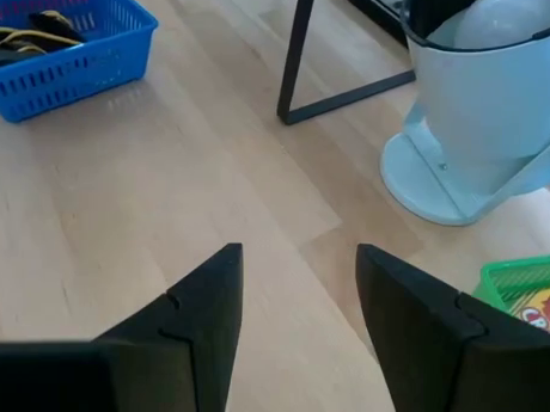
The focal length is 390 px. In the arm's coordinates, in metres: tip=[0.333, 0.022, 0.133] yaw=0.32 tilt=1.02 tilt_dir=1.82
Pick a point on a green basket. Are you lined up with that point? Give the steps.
Green basket: at (513, 278)
Where the gripper would land, going straight down: (255, 382)
Error right in the image ≈ 0.161 m
Error up in the image ≈ 0.058 m
Image right, in the arm's axes = (cos(yaw), sin(yaw)) = (cos(0.32), sin(0.32)) = (0.949, 0.315)
Image up, in the arm's axes = (-sin(yaw), cos(yaw)) = (-0.315, 0.949)
Move = error right × image right + error up × image up = 0.161 × (0.949, 0.315) + 0.058 × (-0.315, 0.949) = (0.135, 0.106) m
Goal = tip + move = (0.333, 0.022) + (0.135, 0.106) = (0.468, 0.128) m
Distance to move = √(0.135² + 0.106²) = 0.172 m
Lined up (within 0.02 m)? 0.172 ≥ 0.02, so no
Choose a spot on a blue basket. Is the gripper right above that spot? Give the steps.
Blue basket: at (29, 87)
Where the gripper would land, going straight down: (255, 382)
Error right in the image ≈ -0.184 m
Error up in the image ≈ 0.194 m
Image right, in the arm's axes = (cos(yaw), sin(yaw)) = (cos(0.32), sin(0.32)) = (0.949, 0.315)
Image up, in the arm's axes = (-sin(yaw), cos(yaw)) = (-0.315, 0.949)
Move = error right × image right + error up × image up = -0.184 × (0.949, 0.315) + 0.194 × (-0.315, 0.949) = (-0.236, 0.126) m
Goal = tip + move = (0.333, 0.022) + (-0.236, 0.126) = (0.097, 0.148) m
Distance to move = √((-0.236)² + 0.126²) = 0.268 m
Lined up (within 0.02 m)? 0.268 ≥ 0.02, so no
